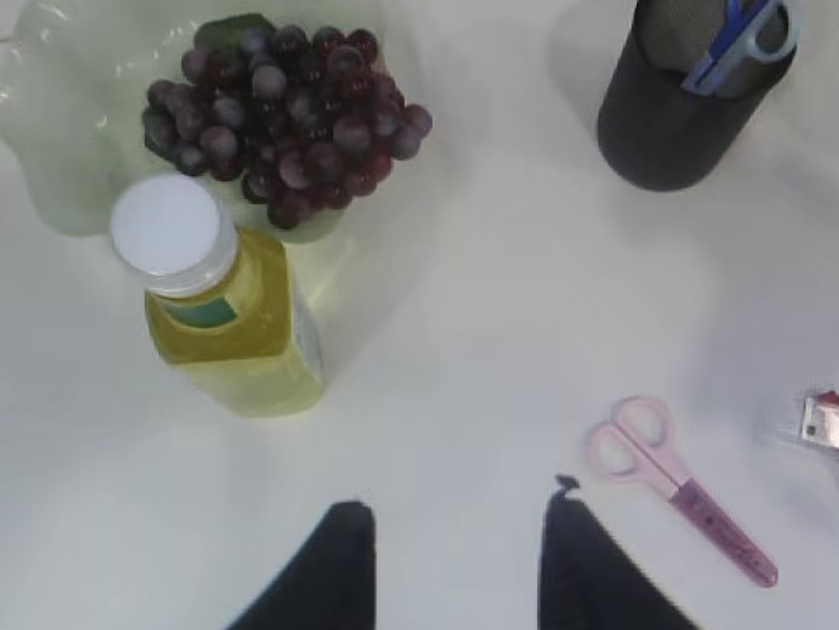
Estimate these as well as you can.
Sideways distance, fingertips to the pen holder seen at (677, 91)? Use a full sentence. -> The TCP must translate sideways to align with the pen holder, by 0.11 m right.
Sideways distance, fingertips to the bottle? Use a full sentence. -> The TCP must translate sideways to align with the bottle, by 0.09 m left.
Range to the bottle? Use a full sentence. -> The depth at the bottle is 0.33 m.
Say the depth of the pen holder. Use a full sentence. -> From the lens, the pen holder is about 0.43 m away.
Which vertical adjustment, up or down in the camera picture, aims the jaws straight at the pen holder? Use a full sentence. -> In my own camera frame, to point at the pen holder I have to go up.
